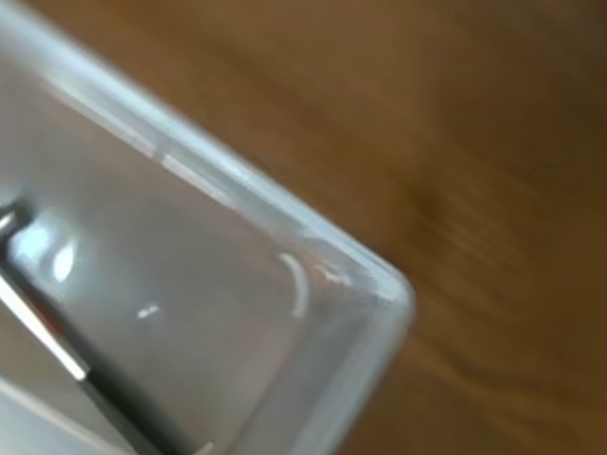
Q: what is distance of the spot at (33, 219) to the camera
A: Approximately 391 mm.
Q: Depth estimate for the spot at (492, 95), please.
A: Approximately 439 mm.
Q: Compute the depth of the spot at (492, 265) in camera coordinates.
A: Approximately 441 mm.
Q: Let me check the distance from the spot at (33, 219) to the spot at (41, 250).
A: Approximately 18 mm.
